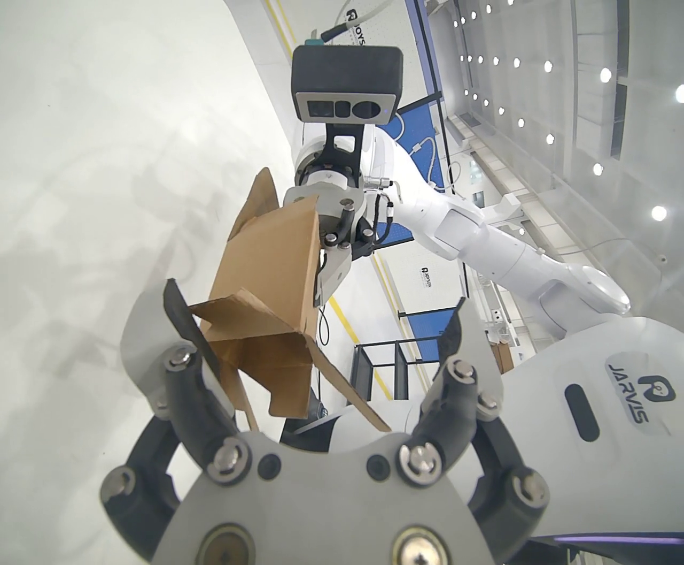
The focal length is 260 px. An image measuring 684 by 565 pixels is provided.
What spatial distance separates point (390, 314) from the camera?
3.774m

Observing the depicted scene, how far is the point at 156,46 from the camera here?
29.1cm

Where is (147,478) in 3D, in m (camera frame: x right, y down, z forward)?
(-0.048, 0.052, 0.065)

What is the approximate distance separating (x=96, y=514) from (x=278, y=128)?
25.67 inches

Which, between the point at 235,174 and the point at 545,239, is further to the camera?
the point at 545,239

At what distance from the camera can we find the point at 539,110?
13.454ft

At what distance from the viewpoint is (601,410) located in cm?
26.1

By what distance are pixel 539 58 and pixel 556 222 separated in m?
2.703

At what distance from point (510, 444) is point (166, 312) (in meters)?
0.117

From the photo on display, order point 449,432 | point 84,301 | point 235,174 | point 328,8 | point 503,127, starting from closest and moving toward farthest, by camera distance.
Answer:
1. point 449,432
2. point 84,301
3. point 235,174
4. point 328,8
5. point 503,127

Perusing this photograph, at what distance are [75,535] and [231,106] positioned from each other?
1.792 ft

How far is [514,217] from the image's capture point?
16.337 feet

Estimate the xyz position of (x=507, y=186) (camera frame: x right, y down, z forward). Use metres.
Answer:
(3.689, -2.045, 5.033)

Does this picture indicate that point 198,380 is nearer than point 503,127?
Yes

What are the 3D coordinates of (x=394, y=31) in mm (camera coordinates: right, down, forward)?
(589, -2227, 2086)

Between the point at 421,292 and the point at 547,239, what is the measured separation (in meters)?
2.648

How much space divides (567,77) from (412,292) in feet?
12.929

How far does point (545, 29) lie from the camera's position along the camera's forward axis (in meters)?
3.339

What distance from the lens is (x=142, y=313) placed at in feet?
0.279

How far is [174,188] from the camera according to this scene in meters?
0.294

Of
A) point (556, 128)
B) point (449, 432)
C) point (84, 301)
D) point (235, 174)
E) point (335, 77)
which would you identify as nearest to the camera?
point (449, 432)

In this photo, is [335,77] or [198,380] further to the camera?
[335,77]

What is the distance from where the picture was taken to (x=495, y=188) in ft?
17.218
